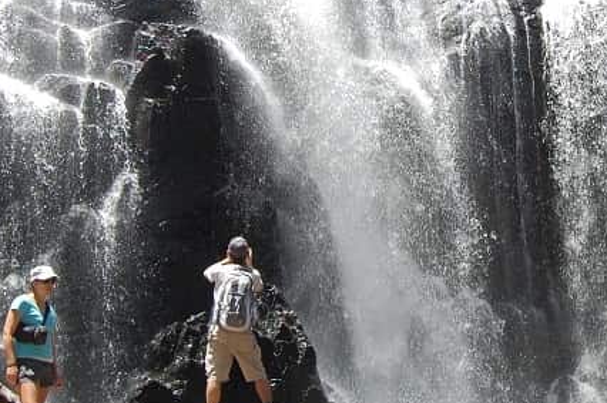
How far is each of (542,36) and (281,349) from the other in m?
10.2

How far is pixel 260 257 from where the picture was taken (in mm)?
17671

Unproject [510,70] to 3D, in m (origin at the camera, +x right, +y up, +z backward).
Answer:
(4.07, 2.58, -22.31)

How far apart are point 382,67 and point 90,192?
6.53 m

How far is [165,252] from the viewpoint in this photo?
666 inches

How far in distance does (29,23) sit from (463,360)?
9343mm

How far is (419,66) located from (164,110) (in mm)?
6288

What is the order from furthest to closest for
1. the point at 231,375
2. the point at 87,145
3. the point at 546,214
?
the point at 546,214 > the point at 87,145 > the point at 231,375

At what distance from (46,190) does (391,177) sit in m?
5.91

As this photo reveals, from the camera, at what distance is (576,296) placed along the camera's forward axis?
21019 millimetres

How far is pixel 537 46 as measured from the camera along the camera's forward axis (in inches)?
893

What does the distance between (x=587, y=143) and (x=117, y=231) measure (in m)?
9.73

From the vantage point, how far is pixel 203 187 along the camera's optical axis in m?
17.3

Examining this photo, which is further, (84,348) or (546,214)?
(546,214)

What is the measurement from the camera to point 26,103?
18404 millimetres

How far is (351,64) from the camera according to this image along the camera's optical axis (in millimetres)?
21351

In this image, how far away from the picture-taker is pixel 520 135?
22.0 m

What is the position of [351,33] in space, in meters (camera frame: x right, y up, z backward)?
(0.92, 3.23, -22.01)

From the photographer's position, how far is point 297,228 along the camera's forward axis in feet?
62.3

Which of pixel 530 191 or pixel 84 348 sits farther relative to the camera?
pixel 530 191

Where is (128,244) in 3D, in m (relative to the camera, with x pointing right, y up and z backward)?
(-2.51, -0.61, -17.12)

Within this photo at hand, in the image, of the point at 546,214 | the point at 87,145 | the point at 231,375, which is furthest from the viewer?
the point at 546,214
